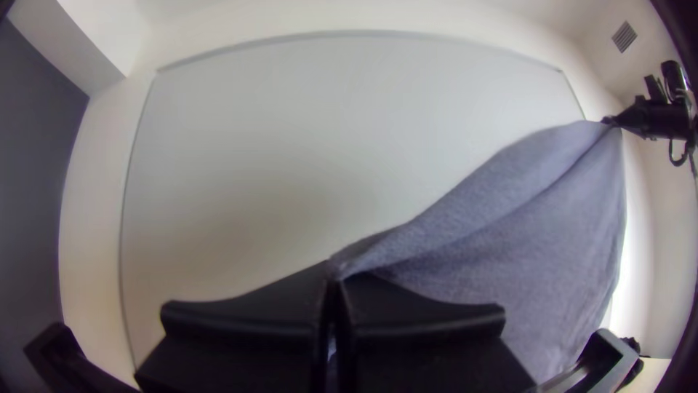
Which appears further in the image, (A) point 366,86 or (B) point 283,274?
(A) point 366,86

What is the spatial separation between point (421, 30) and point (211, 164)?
84.5cm

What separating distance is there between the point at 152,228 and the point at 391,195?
2.228ft

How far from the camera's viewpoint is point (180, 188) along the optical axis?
24.50 inches

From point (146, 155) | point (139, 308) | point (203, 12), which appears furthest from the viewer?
point (203, 12)

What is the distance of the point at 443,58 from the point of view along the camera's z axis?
687 millimetres

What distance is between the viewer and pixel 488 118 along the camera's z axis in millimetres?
638

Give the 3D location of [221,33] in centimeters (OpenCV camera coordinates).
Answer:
(-42.9, -65.1, 74.8)

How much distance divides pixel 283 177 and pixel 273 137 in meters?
0.119

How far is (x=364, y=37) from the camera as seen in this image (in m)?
0.709

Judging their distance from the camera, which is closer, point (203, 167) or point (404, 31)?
point (203, 167)

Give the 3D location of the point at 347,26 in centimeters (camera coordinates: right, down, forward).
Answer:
(5.7, -61.0, 72.3)

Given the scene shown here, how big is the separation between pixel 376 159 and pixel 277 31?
593 millimetres

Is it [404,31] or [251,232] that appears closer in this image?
[251,232]

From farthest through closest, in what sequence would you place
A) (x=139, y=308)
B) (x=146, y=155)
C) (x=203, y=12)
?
(x=203, y=12)
(x=146, y=155)
(x=139, y=308)

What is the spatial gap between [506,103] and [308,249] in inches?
30.96

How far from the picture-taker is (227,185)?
0.617 metres

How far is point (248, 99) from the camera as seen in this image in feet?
2.207

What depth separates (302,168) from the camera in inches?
24.32

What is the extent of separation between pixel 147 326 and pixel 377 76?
102.2 cm

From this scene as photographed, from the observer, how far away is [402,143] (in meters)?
0.625

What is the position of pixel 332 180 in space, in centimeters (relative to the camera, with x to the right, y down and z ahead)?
(0.3, -4.9, 60.7)

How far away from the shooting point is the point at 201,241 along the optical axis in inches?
22.97
